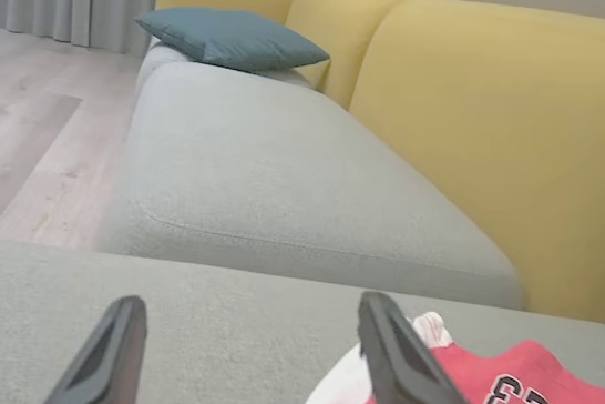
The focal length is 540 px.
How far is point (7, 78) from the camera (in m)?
2.314
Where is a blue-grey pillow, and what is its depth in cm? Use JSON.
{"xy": [231, 39], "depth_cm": 161.3}
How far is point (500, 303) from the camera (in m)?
0.717
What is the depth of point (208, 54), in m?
1.572
